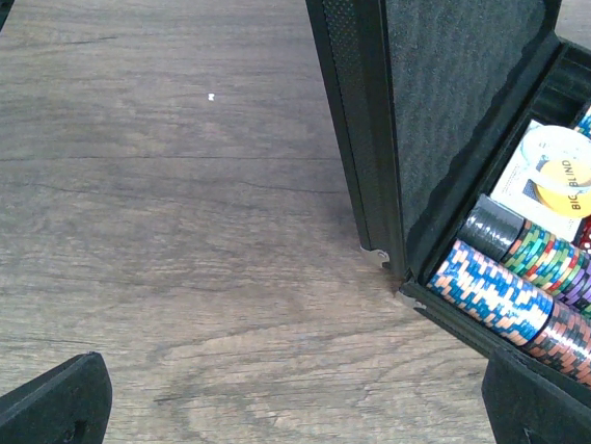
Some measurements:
Question: What distance is the surface at (450, 330) from the camera at?
1. 8 cm 2. 18 cm 3. 12 cm 4. 28 cm
Answer: 4.

Question: Tell me how far into the scene the surface at (241, 241) sits, measured from the camera.
1. 31 cm 2. 11 cm 3. 19 cm 4. 7 cm
Answer: 1.

Question: Is the surface at (227, 243) less than 17 cm out from the lens?
1. Yes 2. No
Answer: 2.

